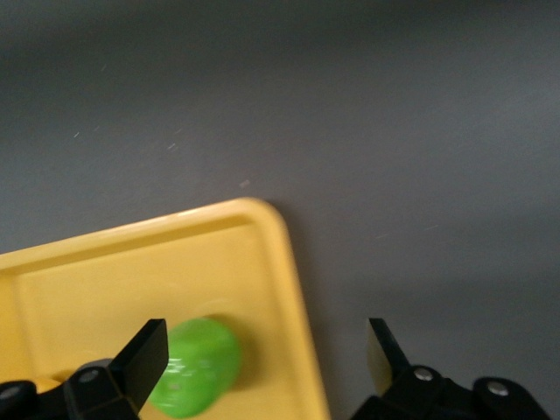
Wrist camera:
What's the z-distance of the tray located at [130, 271] from the camera?

33.5 centimetres

Give me the depth of the apple located at [193, 366].

25.4 centimetres

What distance is there between the tray located at [130, 271] and the apple located at [193, 366]?

13.0 centimetres

Please tell me the depth of the spot at [346, 232] as seen from the camera.

30.6 centimetres

Find the distance between the spot at [45, 326] and the camera.

35.1 centimetres

Quick one: depth of the spot at [60, 220]?

34.5 centimetres

